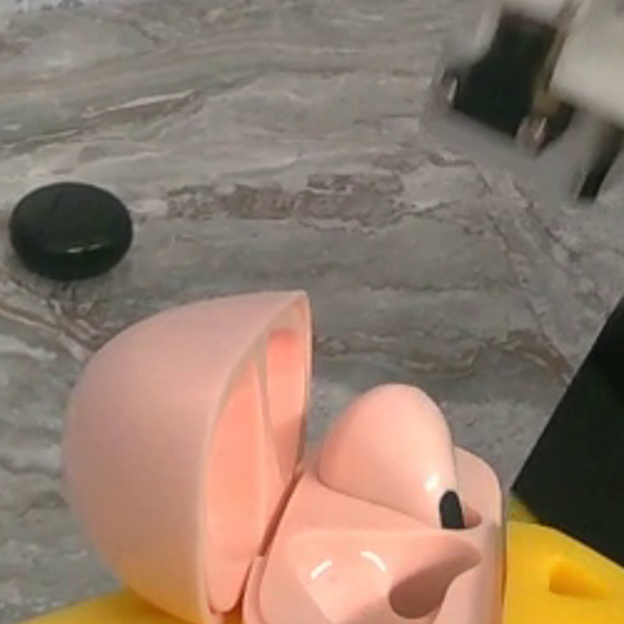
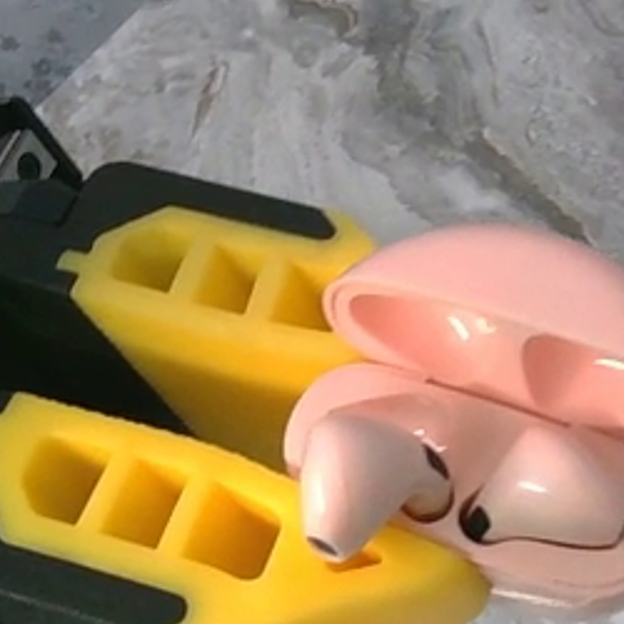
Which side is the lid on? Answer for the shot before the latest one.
Left

